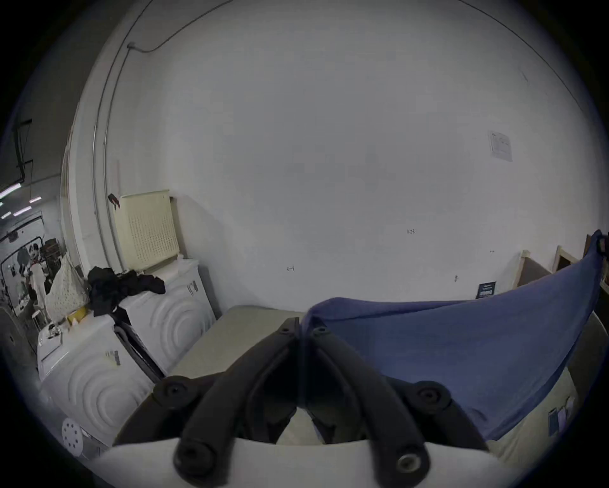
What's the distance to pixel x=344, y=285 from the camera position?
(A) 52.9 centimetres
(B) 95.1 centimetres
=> B
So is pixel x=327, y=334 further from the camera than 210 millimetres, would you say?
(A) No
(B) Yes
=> A
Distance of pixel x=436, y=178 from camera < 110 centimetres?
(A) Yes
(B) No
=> A
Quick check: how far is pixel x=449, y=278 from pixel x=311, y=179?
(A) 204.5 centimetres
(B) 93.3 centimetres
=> B
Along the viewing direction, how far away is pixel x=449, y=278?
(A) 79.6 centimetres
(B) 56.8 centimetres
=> A
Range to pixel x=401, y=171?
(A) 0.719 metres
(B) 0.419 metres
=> A
